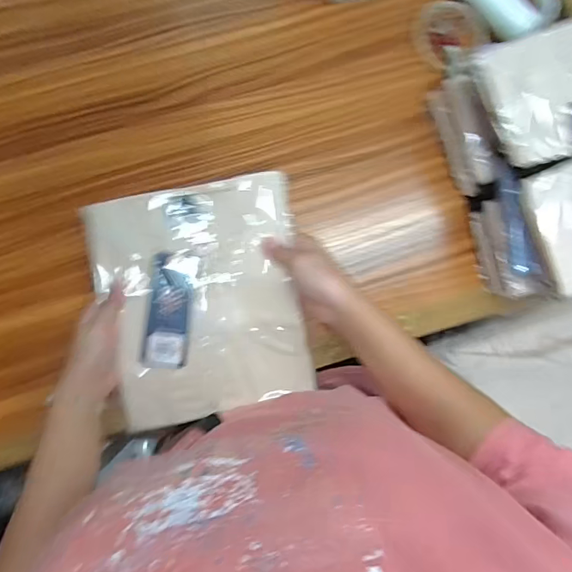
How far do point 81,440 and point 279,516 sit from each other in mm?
270

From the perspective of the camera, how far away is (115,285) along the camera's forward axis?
45.4 centimetres

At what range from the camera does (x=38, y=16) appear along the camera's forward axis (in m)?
0.534

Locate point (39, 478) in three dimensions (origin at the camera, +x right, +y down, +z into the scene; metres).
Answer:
(-0.218, 0.170, 0.379)

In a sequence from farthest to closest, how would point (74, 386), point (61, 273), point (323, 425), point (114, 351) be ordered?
point (61, 273)
point (114, 351)
point (74, 386)
point (323, 425)

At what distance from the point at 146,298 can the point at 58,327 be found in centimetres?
13.5

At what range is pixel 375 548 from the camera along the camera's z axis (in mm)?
193

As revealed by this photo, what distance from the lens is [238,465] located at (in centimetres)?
25.7

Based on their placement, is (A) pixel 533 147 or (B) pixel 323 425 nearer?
(B) pixel 323 425

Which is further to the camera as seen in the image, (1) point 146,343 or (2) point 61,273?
(2) point 61,273

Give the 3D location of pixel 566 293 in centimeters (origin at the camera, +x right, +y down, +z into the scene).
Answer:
(26.9, 0.8, 41.1)

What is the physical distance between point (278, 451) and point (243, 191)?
29.8 centimetres

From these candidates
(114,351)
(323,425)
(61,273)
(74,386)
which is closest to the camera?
(323,425)

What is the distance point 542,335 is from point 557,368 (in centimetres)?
6.0

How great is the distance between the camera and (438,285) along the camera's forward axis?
0.519 m

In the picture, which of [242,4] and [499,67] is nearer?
[499,67]

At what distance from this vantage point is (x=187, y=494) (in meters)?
0.238

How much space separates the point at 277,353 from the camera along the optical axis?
47.9 cm

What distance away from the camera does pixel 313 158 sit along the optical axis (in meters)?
0.533

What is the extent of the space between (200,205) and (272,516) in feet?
1.111

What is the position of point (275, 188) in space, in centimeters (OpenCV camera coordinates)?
(-1.1, -10.5, 46.4)

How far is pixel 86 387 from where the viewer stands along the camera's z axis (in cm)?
41.5

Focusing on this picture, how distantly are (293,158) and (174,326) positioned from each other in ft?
0.815
